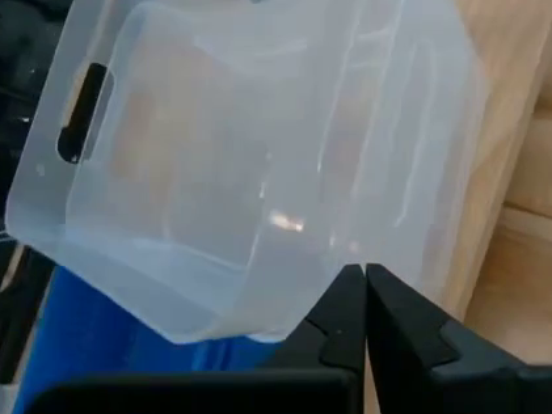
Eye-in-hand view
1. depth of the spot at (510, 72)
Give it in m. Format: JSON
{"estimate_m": 0.169}
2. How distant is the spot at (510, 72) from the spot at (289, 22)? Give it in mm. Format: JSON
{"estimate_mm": 156}
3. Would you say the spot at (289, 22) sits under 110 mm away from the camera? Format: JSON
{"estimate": false}
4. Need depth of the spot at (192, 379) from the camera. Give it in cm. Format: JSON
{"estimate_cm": 3.6}
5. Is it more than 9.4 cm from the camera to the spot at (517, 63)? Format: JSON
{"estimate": true}
